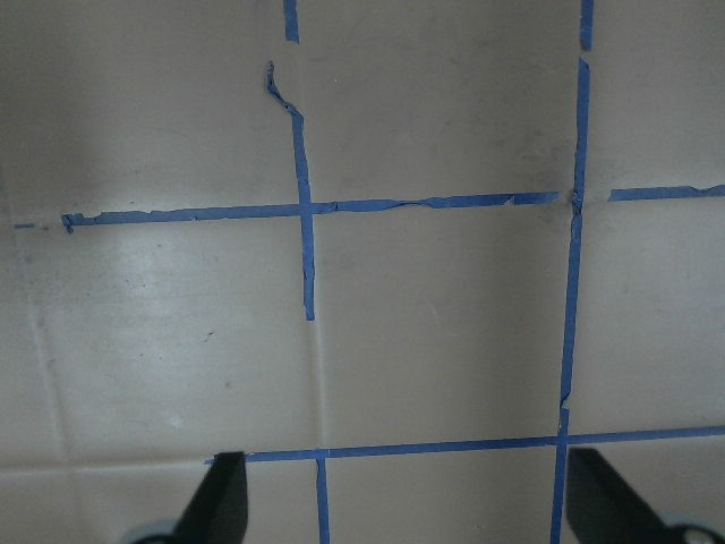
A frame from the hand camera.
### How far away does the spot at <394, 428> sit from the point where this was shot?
Measured from the camera, the spot at <394, 428> is 51.0 centimeters away.

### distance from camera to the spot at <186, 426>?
Along the camera's viewing axis, the spot at <186, 426> is 50.1 centimeters out.

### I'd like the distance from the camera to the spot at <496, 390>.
The distance between the lens and the spot at <496, 390> is 50.3 centimeters.

